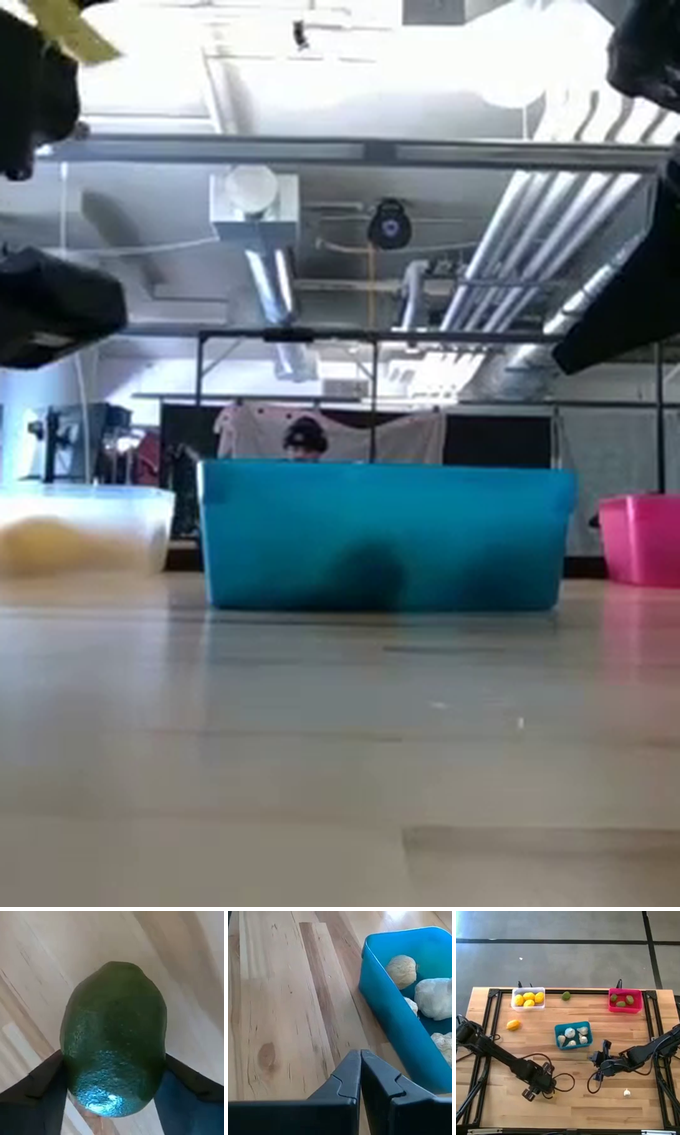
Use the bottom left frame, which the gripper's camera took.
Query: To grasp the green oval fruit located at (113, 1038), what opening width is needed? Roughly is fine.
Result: 44 mm
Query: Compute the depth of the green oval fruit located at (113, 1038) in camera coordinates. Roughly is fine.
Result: 77 mm
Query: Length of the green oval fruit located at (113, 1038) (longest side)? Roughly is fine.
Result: 66 mm
